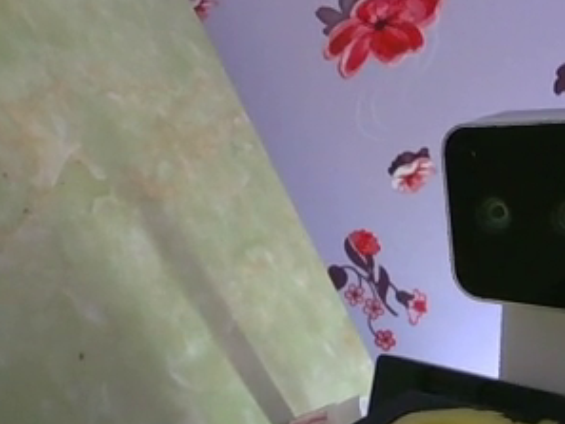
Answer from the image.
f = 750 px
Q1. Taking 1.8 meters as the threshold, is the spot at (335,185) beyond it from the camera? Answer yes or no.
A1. No.

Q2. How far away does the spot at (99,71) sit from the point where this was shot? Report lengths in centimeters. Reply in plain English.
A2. The spot at (99,71) sits 47.2 centimeters from the camera.

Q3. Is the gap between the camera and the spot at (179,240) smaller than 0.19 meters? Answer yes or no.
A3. No.

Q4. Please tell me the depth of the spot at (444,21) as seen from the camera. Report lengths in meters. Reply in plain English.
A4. The spot at (444,21) has a depth from the camera of 0.672 meters.

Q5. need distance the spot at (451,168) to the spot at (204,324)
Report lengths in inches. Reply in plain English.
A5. Going straight from the spot at (451,168) to the spot at (204,324) covers 11.5 inches.

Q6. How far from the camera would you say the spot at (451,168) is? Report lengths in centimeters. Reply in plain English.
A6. From the viewpoint of this photo, the spot at (451,168) is 17.0 centimeters away.

